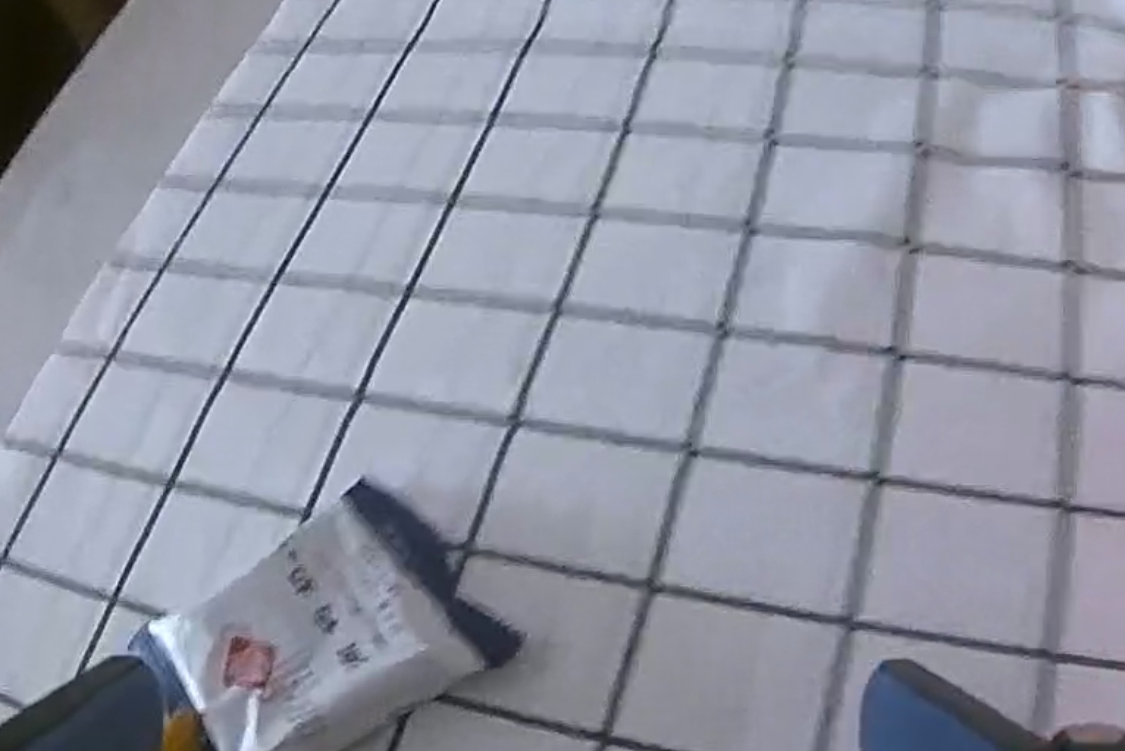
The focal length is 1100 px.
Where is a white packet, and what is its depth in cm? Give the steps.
Location: (347, 623)
Edge pixels: (203, 726), (445, 563)
Size in pixels = sqrt((445 - 203)^2 + (726 - 563)^2) = 292 px
True size ≈ 6.9 cm
Distance = focal length * true size / size in pixels = 1100 * 6.9 / 292 = 26.0 cm
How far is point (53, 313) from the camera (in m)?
0.359
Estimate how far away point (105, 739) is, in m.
0.108
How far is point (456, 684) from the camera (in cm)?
24.9
